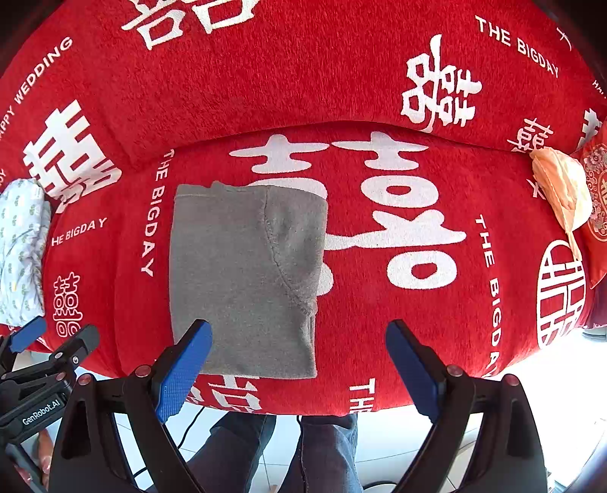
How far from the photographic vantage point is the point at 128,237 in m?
0.392

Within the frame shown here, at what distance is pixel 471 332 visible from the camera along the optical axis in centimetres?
26.5

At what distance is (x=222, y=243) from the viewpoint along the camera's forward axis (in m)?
0.267

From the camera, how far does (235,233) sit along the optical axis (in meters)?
0.266

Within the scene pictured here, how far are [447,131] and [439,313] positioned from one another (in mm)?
319

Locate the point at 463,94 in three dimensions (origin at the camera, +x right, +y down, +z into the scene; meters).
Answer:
(0.275, -0.272, 0.249)

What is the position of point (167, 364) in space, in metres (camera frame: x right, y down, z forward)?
(-0.053, 0.043, 0.078)

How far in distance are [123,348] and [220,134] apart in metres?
0.443

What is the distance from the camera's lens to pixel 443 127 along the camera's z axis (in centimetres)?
31.2

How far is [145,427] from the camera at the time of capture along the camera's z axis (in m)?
0.047

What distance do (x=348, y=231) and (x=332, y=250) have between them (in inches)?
1.33

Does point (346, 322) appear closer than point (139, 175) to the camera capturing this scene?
Yes

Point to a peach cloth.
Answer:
(562, 190)

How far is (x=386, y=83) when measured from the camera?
9.77 inches

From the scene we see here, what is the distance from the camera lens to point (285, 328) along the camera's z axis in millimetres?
236

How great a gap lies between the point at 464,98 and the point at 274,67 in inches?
12.34

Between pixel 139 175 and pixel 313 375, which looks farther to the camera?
pixel 139 175

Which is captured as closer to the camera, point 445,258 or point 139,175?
point 445,258
